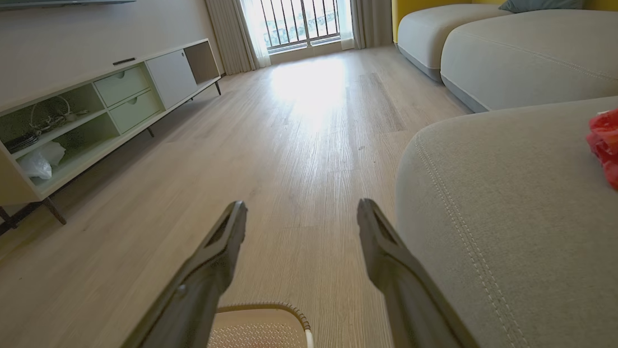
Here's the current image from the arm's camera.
Query: Which is the more faraway one, the point at <349, 83> or the point at <241, 28>? Answer in a sentence.
Result: The point at <241, 28> is further away.
Query: I want to know how far the point at <156, 8> is from the camera. [m] A rough figure will do. Tell me briefly.
Result: 2.2 m, roughly.
Query: Find the real distance, not the image one, between the point at <241, 28> and the point at <418, 33>. [m] A rough figure will do. Answer in a sentence.
Result: They're about 2.2 m apart.
Query: What's the distance to the point at <321, 232> from the camera position? [m] A rough figure will do. Tell me briefly.
Result: Somewhere near 0.8 m.
Query: Pick the nearer of the point at <423, 98> and the point at <208, 111>. Answer in a sentence.
Result: The point at <423, 98> is in front.
Query: what depth is the point at <418, 33> at
[m] A rough figure will do. Tell me briefly.
Result: Roughly 1.7 m.
Query: Estimate how far the point at <423, 98> lies from the point at <156, 8> in the physical scene. [m] A rough figure will do. Tell me briefly.
Result: Roughly 2.2 m in a straight line.
